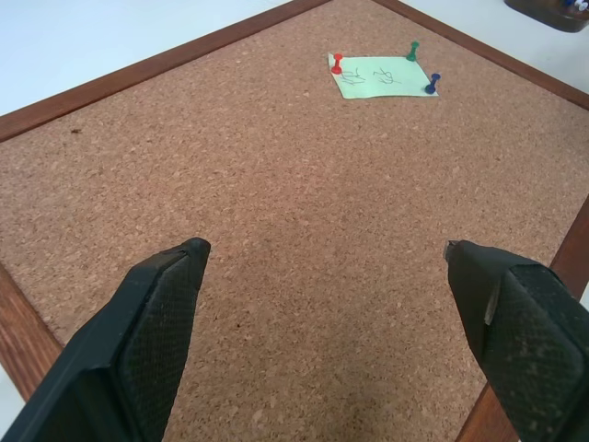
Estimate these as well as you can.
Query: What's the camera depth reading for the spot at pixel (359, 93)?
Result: About 256 millimeters.
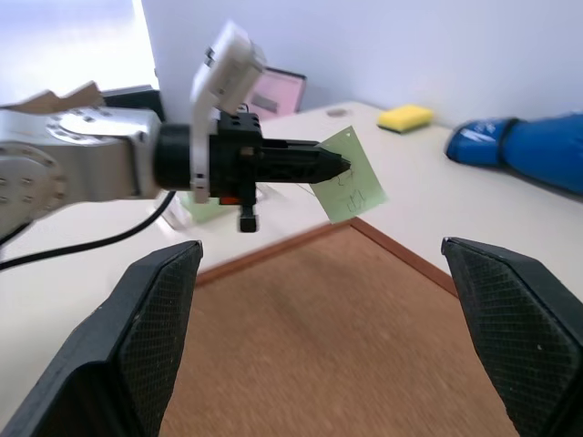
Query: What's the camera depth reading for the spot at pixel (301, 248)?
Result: About 386 millimeters.
